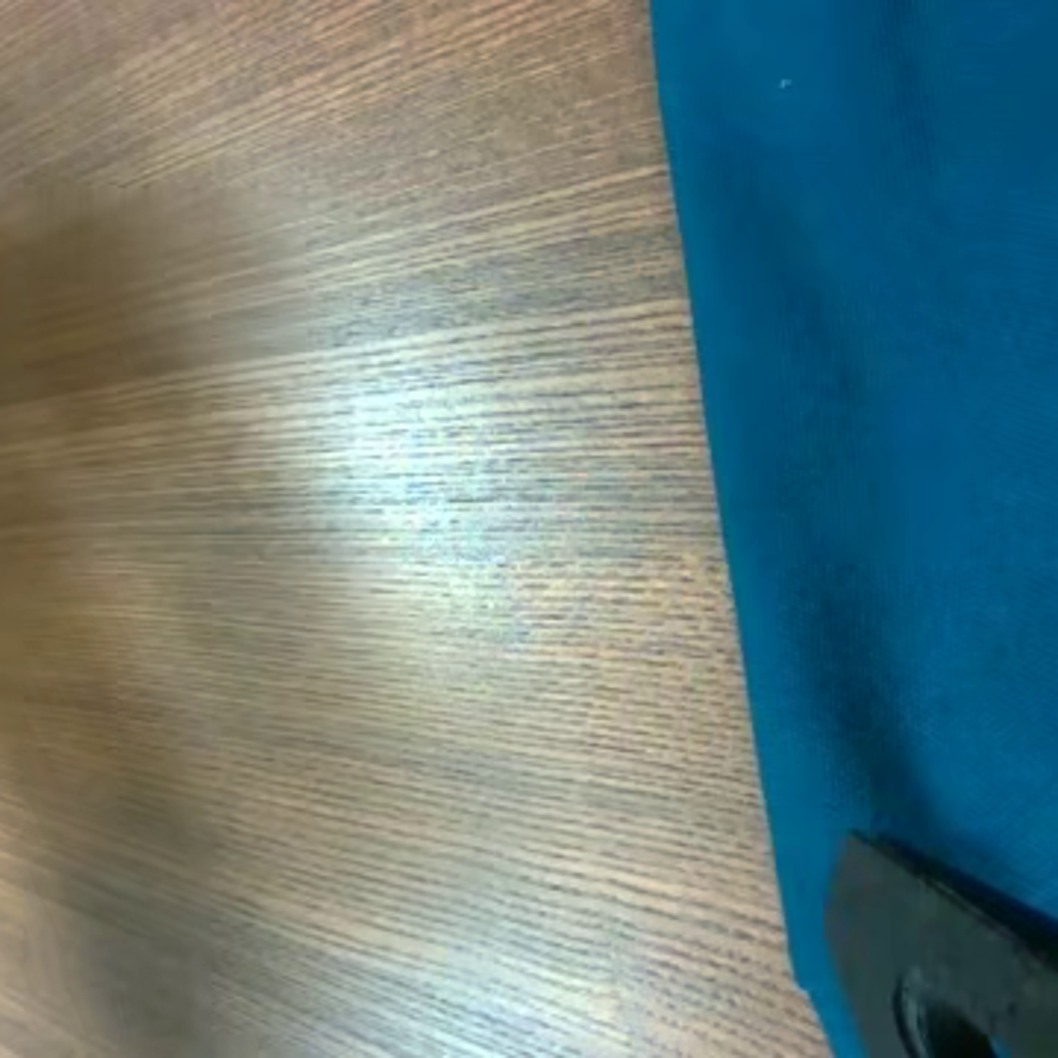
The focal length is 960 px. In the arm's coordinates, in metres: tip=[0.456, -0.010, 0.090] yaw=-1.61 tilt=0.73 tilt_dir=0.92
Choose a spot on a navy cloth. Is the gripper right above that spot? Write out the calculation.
Navy cloth: at (1009, 189)
Going straight down, the gripper lands at: (716, 700)
Gap right in the image ≈ 0.046 m
Gap up in the image ≈ 0.081 m
Image right, in the arm's axes = (cos(yaw), sin(yaw)) = (cos(-1.61), sin(-1.61)) = (-0.039, -0.999)
Image up, in the arm's axes = (-sin(yaw), cos(yaw)) = (0.999, -0.039)
Move = gap right × image right + gap up × image up = 0.046 × (-0.039, -0.999) + 0.081 × (0.999, -0.039) = (0.079, -0.049) m
New position = tip + move = (0.456, -0.010) + (0.079, -0.049) = (0.535, -0.059) m
Distance to move = √(0.079² + (-0.049)²) = 0.093 m
Lined up (within 0.02 m)? 0.093 ≥ 0.02, so no
